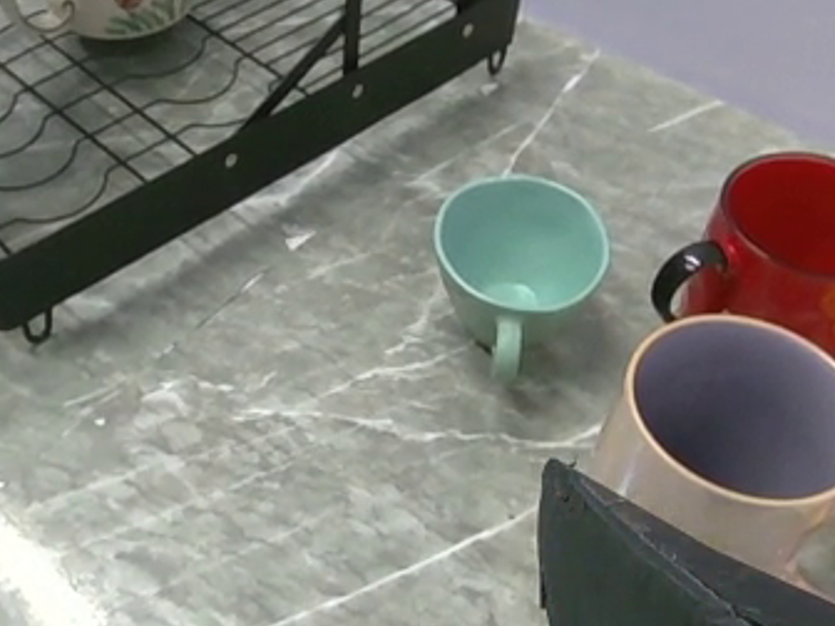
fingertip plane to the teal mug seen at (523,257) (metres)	0.304
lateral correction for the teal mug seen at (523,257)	right
